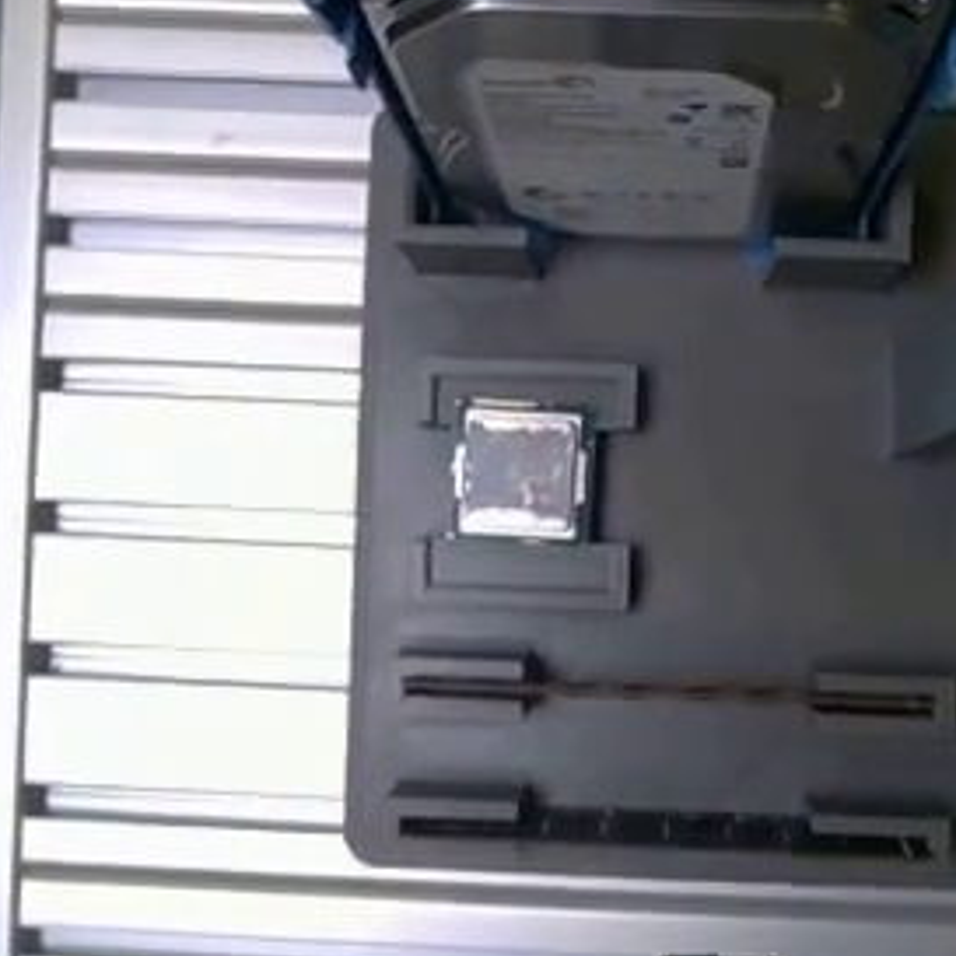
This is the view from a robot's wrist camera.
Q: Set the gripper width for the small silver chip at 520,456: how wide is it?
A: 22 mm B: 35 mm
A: B
